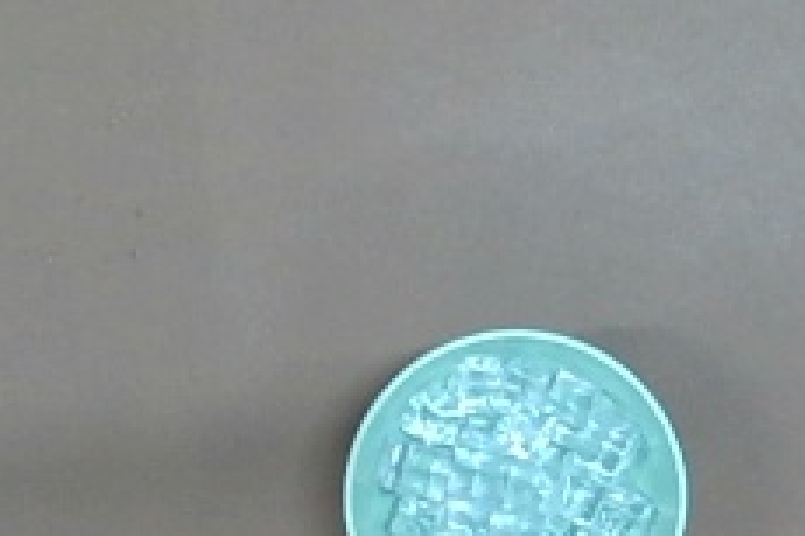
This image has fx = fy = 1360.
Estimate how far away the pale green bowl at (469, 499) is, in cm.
53.9
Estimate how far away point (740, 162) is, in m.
0.565
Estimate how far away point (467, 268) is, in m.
0.571
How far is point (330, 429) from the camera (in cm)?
58.2
